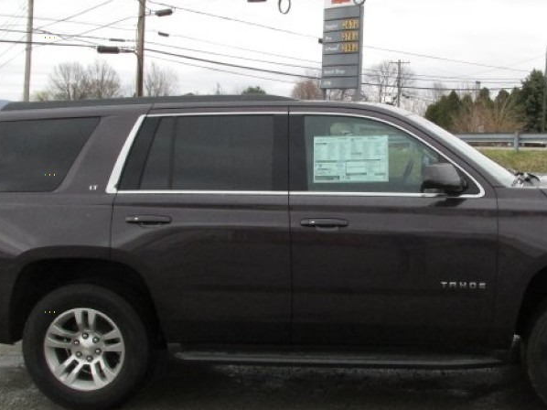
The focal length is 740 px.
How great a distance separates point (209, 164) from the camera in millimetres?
4543

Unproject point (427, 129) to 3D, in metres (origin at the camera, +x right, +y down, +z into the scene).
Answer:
(0.94, -0.46, 4.42)

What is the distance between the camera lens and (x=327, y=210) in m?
4.27

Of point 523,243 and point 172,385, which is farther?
point 172,385

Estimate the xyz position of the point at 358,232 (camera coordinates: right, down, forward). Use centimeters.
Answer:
(49, 16, 422)

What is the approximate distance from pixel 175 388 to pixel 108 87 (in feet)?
222

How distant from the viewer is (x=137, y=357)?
453 cm

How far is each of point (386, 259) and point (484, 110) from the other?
46436mm

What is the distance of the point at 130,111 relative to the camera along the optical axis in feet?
15.6

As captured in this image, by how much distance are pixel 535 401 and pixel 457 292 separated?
1.03 metres

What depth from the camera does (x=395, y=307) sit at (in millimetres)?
4200

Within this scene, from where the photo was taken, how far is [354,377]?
5170 millimetres

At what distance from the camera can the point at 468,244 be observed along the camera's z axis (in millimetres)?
4118

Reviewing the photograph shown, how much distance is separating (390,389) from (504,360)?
931 mm

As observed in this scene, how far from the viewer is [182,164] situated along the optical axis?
4.58 m

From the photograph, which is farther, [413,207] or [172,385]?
[172,385]

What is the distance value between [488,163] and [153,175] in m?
2.08

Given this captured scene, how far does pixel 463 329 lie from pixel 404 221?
28.0 inches

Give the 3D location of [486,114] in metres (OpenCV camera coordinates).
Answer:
(13.65, -5.79, 46.36)

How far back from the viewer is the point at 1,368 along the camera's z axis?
223 inches
